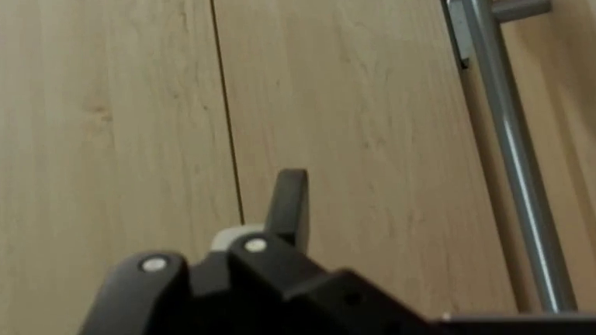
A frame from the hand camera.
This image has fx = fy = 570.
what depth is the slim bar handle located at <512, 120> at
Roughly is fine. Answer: 0.20 m
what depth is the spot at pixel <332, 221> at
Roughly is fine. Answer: 0.56 m
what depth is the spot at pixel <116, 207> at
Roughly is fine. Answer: 0.66 m
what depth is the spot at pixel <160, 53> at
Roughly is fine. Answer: 0.67 m
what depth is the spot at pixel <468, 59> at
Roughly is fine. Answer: 0.54 m
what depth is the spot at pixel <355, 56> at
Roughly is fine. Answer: 0.57 m
